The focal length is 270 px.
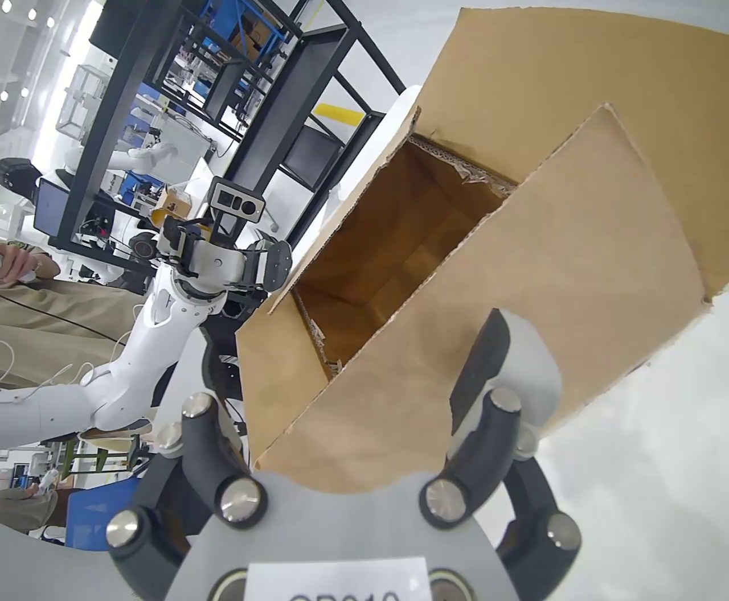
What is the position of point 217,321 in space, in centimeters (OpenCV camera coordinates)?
(-47.4, 6.9, 94.3)

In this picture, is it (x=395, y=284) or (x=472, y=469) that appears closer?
(x=472, y=469)

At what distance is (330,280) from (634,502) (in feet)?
1.318

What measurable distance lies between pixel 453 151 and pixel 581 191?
182 mm

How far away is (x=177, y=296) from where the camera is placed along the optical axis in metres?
0.395

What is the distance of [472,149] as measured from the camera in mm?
227

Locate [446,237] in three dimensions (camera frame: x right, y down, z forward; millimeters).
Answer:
(137, -96, 412)

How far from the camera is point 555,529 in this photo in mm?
62

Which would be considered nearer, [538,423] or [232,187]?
[538,423]

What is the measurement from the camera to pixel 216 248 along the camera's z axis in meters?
0.313

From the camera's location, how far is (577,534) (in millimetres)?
61

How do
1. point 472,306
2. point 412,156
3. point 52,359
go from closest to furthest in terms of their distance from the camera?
point 472,306 < point 412,156 < point 52,359

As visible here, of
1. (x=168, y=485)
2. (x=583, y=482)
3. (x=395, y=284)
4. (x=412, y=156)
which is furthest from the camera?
(x=395, y=284)

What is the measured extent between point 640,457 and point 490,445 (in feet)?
0.945

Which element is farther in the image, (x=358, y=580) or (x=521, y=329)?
(x=521, y=329)

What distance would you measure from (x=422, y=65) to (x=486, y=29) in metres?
1.794

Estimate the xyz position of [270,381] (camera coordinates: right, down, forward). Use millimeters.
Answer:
(-99, 93, 323)

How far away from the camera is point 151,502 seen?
0.067 meters

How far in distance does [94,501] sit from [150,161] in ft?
4.834

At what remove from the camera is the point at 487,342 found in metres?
0.089

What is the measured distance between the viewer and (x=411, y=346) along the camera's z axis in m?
0.124

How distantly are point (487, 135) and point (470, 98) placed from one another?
0.047m

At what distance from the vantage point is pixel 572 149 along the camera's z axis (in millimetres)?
88
